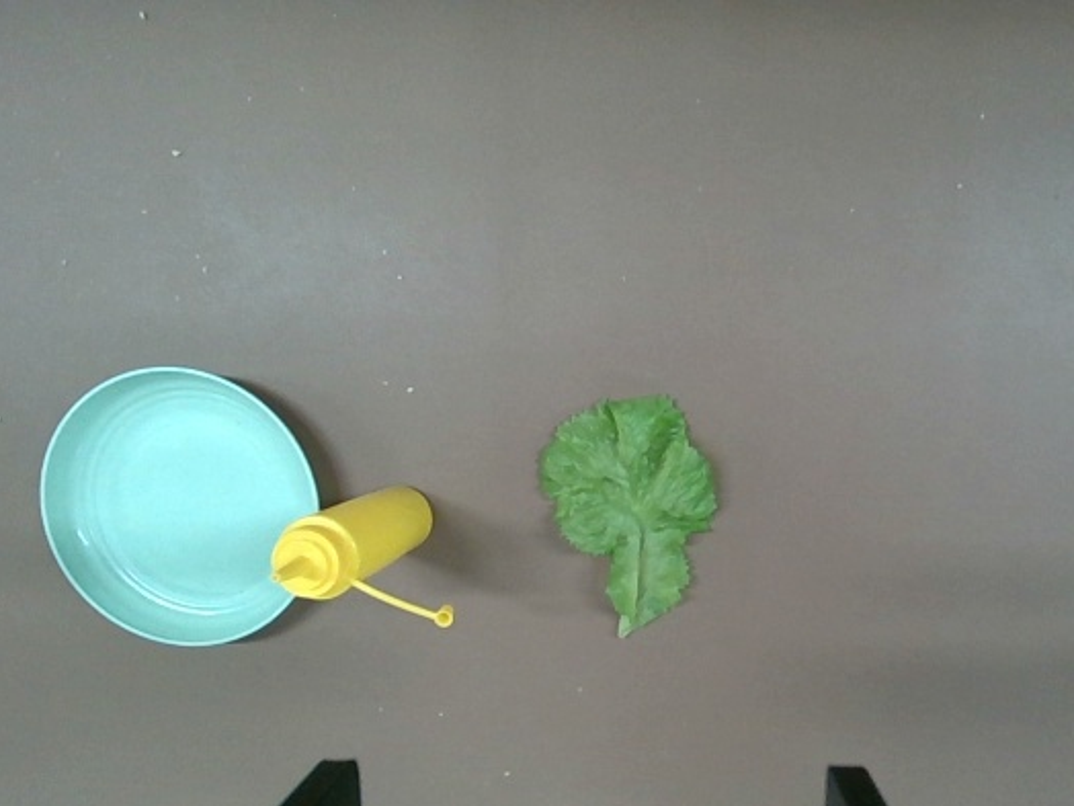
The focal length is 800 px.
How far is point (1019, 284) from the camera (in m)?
0.533
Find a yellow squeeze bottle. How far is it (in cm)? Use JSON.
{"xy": [326, 554], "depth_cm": 42.5}
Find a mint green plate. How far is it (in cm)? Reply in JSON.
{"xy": [177, 480], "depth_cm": 56.5}
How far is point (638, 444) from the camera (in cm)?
54.5
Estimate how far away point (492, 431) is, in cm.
56.0
